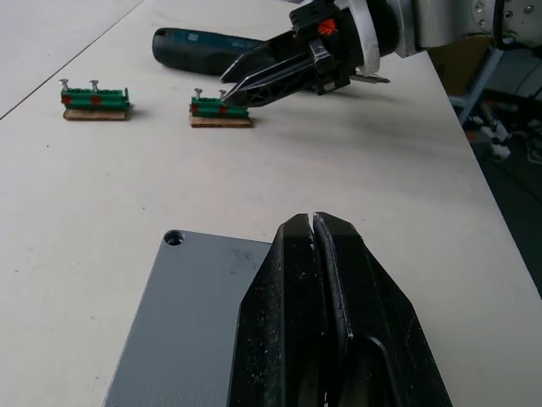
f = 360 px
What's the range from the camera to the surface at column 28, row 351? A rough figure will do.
I'd say 16 cm.
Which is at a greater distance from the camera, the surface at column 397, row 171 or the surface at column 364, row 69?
The surface at column 397, row 171 is the farther one.
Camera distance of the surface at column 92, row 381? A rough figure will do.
That's 16 cm.
